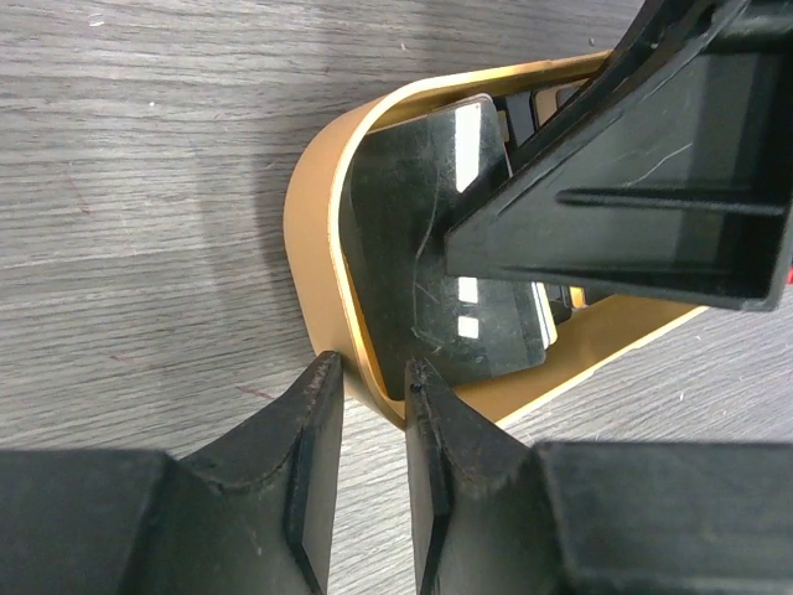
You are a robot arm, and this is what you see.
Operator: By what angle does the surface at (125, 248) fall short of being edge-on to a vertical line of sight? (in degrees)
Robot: approx. 90 degrees
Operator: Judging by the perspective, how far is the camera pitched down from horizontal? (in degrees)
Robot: approx. 57 degrees
